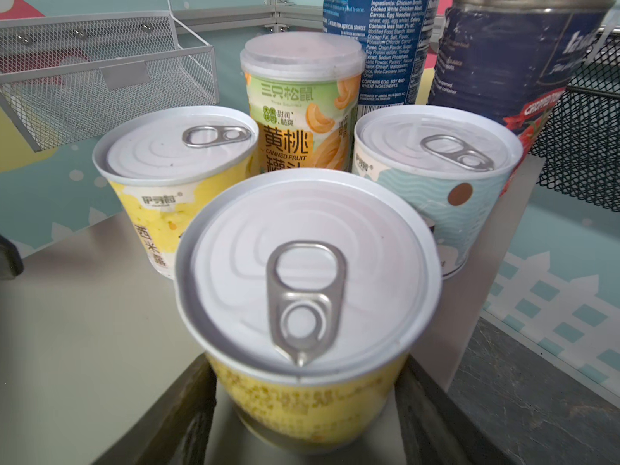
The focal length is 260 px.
Q1. Estimate depth: the point at column 38, row 95. (in millimetres)
A1. 275

Q2. distance the point at column 205, row 397 and the point at column 604, row 145
(in millimetres)
A2. 310

Q3. Which is closest to the camera between the point at column 205, row 397 and the point at column 393, row 132?
A3. point at column 205, row 397

Q4. Tell me the distance from the viewpoint to the point at column 612, row 402. (in millimetres)
A4. 439

Q5. I'm trying to figure out if the point at column 604, row 145 or the point at column 499, row 345 is closer to the camera. Which?
A5. point at column 604, row 145

